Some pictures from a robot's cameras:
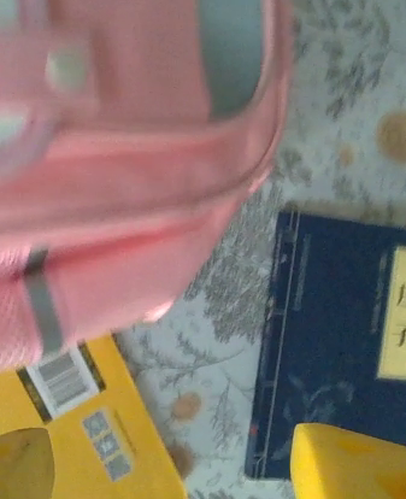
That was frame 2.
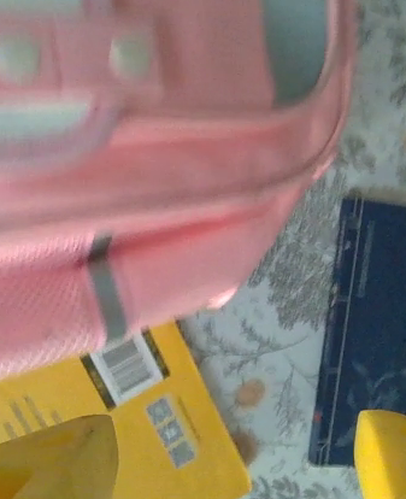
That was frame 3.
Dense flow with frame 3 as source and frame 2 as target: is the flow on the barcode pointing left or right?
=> left
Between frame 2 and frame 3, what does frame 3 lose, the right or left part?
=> right
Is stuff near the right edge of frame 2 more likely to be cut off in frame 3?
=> yes
